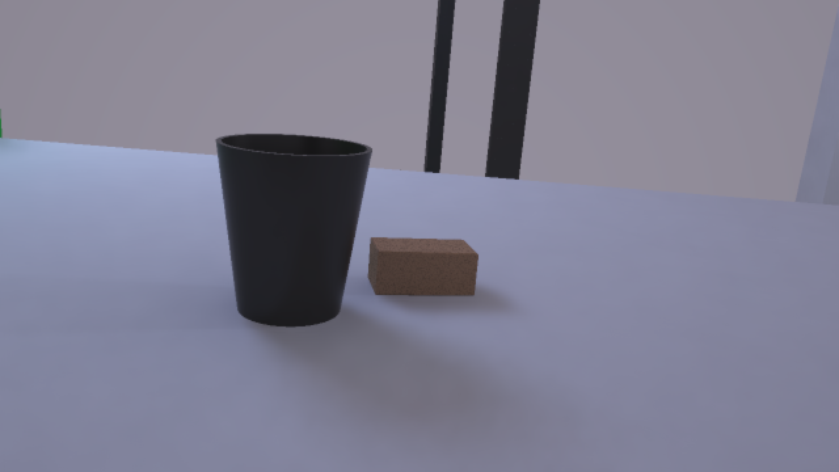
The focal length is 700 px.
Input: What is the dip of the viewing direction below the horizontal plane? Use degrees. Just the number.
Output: 14
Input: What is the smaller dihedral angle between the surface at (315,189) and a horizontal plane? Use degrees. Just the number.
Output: 82
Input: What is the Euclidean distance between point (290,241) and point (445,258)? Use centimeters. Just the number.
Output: 12.7
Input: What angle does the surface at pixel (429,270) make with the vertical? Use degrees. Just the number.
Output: 0
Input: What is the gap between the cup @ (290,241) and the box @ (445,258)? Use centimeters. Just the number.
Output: 2.7
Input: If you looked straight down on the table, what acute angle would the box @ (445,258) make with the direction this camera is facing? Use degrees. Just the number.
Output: 77
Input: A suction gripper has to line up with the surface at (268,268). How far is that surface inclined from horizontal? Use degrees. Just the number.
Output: 82
